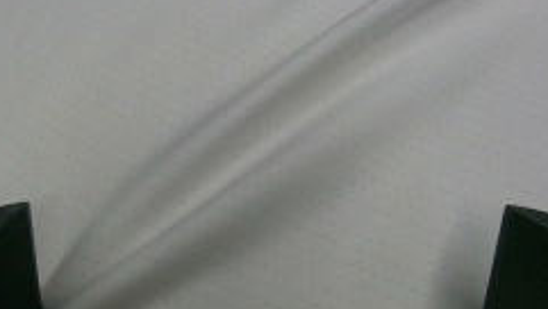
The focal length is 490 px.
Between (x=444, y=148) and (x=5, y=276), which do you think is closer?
(x=5, y=276)

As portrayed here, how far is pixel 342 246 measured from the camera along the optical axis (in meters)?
0.133

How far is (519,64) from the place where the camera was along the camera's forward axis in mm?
159

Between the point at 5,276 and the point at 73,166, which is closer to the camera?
the point at 5,276

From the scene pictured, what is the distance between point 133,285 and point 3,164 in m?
0.055

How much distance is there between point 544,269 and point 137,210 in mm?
96

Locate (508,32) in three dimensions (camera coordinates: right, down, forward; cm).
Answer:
(7.1, -3.7, 16.2)

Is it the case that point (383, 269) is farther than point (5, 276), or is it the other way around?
point (383, 269)

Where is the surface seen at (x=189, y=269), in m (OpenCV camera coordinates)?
(-0.022, 0.030, 0.126)

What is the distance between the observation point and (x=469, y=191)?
0.470 feet

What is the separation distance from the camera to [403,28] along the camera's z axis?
15.9 centimetres

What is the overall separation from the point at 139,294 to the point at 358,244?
0.194 feet

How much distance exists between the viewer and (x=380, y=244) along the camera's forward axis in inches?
5.28

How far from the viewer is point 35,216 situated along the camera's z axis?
0.132 m

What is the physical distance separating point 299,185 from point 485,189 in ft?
0.171

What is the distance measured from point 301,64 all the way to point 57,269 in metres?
0.091

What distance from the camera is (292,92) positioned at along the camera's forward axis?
5.86 inches

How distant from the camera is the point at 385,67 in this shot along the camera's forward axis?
0.504 ft

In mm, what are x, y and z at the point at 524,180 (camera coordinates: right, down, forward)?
(69, 8, 146)

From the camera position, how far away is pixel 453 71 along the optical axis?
0.511ft

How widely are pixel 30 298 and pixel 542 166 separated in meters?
0.137
